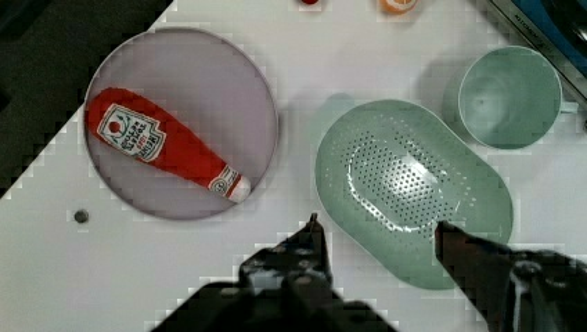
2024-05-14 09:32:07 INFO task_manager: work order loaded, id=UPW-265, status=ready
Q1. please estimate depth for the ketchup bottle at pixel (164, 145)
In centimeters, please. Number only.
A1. 51.5

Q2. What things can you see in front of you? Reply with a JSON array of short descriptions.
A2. ["red ketchup bottle", "round grey-purple plate", "green colander with small holes", "green cup", "white table", "black gripper fingers"]

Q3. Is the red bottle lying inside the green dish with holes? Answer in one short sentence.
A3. No, it is lying on the round plate.

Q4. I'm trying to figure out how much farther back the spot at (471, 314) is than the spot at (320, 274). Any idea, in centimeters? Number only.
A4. 45.5

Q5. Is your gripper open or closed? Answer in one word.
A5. Open

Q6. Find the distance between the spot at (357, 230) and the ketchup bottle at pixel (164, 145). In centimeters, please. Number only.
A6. 25.8

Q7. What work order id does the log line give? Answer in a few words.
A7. Work order UPW-265

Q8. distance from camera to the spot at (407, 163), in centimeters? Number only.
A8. 54.4

